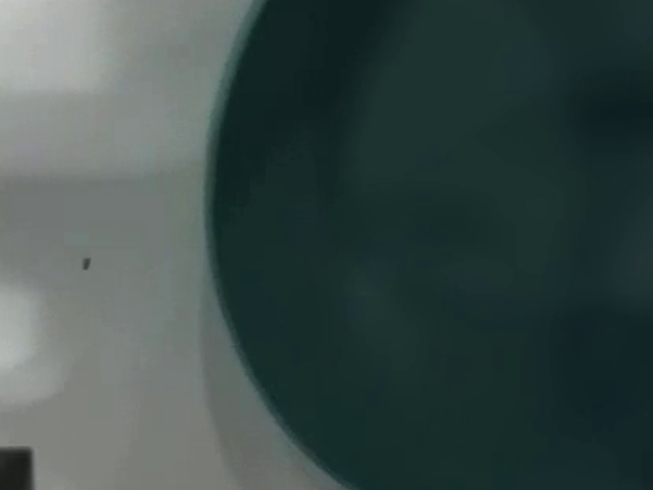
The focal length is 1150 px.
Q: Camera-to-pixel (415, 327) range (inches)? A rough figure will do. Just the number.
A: 13
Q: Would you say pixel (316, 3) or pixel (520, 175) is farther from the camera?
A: pixel (520, 175)
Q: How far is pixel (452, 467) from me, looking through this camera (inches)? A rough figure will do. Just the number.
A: 12
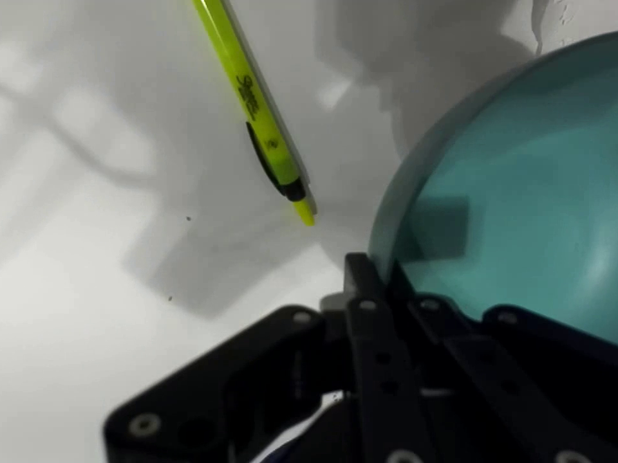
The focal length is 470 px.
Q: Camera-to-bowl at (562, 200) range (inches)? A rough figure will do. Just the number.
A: 8
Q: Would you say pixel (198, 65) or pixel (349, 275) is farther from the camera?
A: pixel (198, 65)
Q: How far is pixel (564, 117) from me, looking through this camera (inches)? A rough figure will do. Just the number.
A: 7
